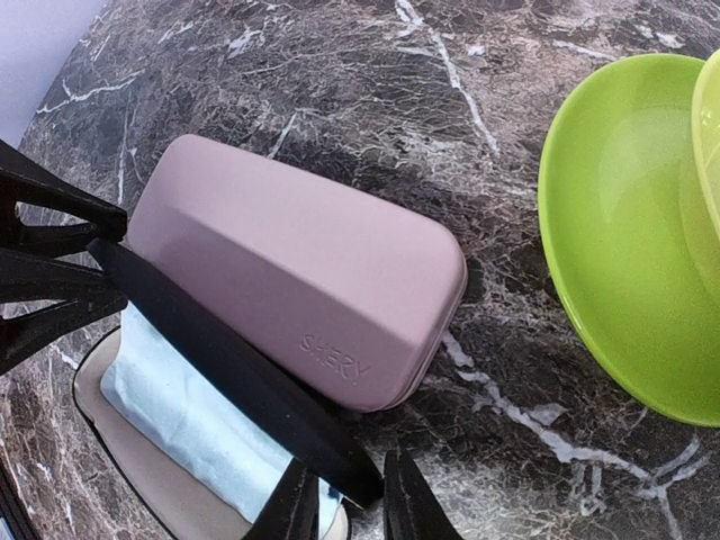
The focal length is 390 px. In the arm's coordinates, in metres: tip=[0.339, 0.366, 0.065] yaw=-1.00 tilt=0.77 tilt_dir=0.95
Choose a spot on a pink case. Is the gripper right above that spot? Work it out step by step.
Pink case: at (341, 281)
Going straight down, the gripper lands at: (350, 466)
Gap right in the image ~ -0.010 m
Gap up in the image ~ 0.055 m
Image right, in the arm's axes = (cos(yaw), sin(yaw)) = (cos(-1.00), sin(-1.00)) = (0.540, -0.841)
Image up, in the arm's axes = (-sin(yaw), cos(yaw)) = (0.841, 0.540)
Move = gap right * image right + gap up * image up = -0.010 * (0.540, -0.841) + 0.055 * (0.841, 0.540) = (0.041, 0.038) m
New position = tip + move = (0.339, 0.366) + (0.041, 0.038) = (0.380, 0.404) m
Length of the move = sqrt(0.041**2 + 0.038**2) = 0.056 m
Lined up (within 0.02 m)? 0.056 >= 0.02, so no
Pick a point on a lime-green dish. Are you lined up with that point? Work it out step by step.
Lime-green dish: at (641, 308)
Going straight down, the gripper lands at: (350, 466)
Gap right in the image ~ 0.096 m
Gap up in the image ~ 0.040 m
Image right, in the arm's axes = (cos(yaw), sin(yaw)) = (cos(-1.00), sin(-1.00)) = (0.540, -0.841)
Image up, in the arm's axes = (-sin(yaw), cos(yaw)) = (0.841, 0.540)
Move = gap right * image right + gap up * image up = 0.096 * (0.540, -0.841) + 0.040 * (0.841, 0.540) = (0.085, -0.059) m
New position = tip + move = (0.339, 0.366) + (0.085, -0.059) = (0.424, 0.307) m
Length of the move = sqrt(0.085**2 + (-0.059)**2) = 0.103 m
Lined up (within 0.02 m)? 0.103 >= 0.02, so no
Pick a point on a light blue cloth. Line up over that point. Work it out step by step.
Light blue cloth: at (151, 383)
Going straight down, the gripper lands at: (350, 466)
Gap right in the image ~ -0.108 m
Gap up in the image ~ 0.016 m
Image right, in the arm's axes = (cos(yaw), sin(yaw)) = (cos(-1.00), sin(-1.00)) = (0.540, -0.841)
Image up, in the arm's axes = (-sin(yaw), cos(yaw)) = (0.841, 0.540)
Move = gap right * image right + gap up * image up = -0.108 * (0.540, -0.841) + 0.016 * (0.841, 0.540) = (-0.045, 0.099) m
New position = tip + move = (0.339, 0.366) + (-0.045, 0.099) = (0.294, 0.465) m
Length of the move = sqrt((-0.045)**2 + 0.099**2) = 0.109 m
Lined up before moving (within 0.02 m)? 0.109 >= 0.02, so no
